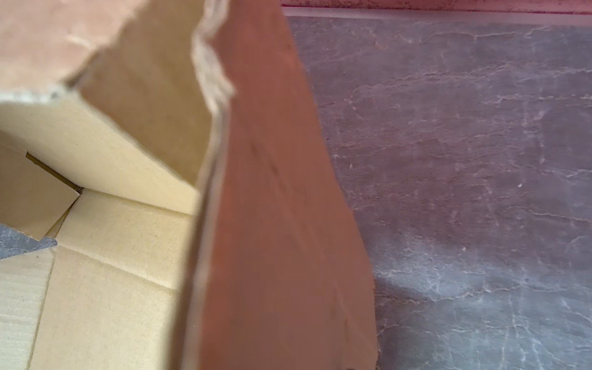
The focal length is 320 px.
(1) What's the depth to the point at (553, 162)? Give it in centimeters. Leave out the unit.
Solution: 23
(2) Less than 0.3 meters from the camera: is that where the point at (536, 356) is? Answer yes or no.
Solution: yes
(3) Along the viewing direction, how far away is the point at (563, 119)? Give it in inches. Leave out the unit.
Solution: 9
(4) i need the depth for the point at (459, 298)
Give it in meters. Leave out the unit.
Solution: 0.22
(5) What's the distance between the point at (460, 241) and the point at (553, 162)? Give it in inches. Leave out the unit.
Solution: 4
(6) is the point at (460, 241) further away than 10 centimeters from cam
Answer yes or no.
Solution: yes
